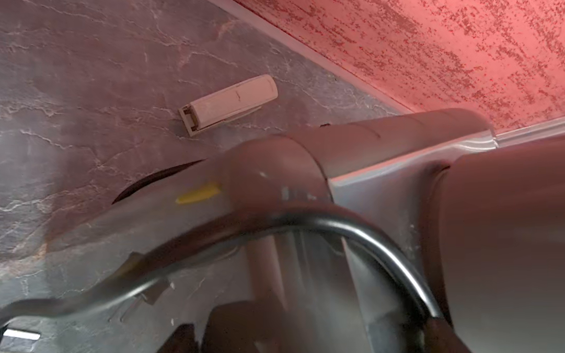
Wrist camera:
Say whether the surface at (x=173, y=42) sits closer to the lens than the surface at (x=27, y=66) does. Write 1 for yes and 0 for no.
0
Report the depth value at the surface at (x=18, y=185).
27.7 cm
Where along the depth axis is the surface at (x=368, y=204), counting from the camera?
9.6 cm
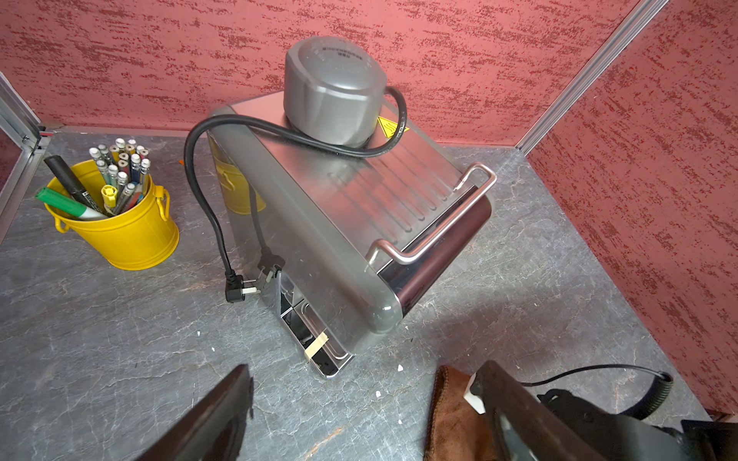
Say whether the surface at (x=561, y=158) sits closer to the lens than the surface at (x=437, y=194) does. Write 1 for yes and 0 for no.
0
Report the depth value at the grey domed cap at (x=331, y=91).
16.9 cm
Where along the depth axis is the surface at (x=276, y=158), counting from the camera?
18.3 cm
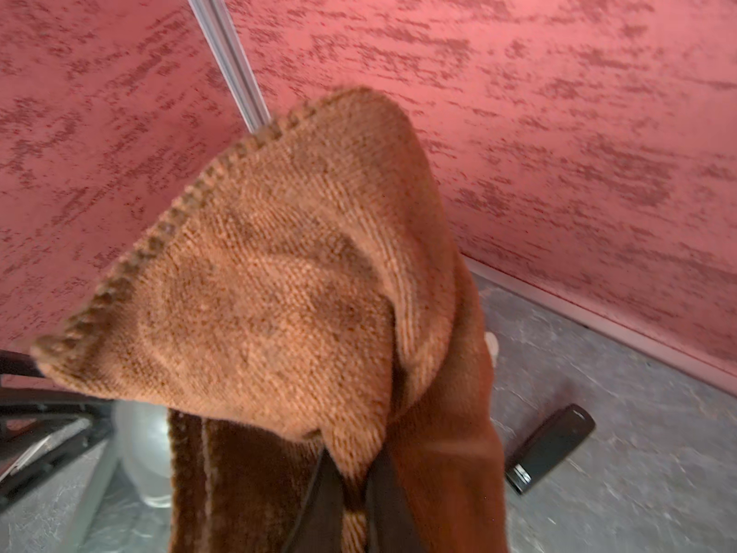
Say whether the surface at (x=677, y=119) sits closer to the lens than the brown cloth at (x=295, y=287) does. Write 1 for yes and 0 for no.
0
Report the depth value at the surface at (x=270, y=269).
7.2 cm
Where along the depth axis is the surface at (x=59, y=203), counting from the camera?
39.0 cm
